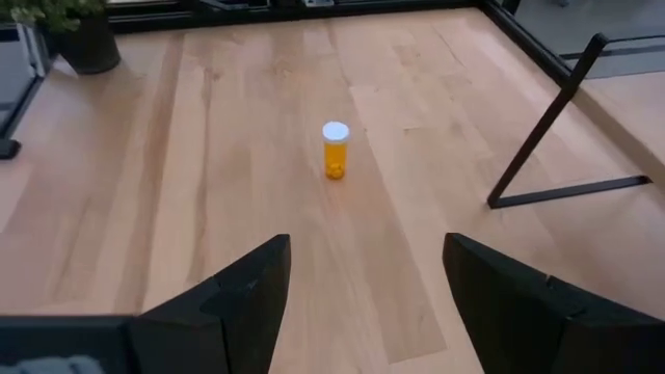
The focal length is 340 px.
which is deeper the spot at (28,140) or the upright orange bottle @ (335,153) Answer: spot at (28,140)
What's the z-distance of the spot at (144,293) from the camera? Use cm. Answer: 28.1
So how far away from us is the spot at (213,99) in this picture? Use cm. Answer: 44.7
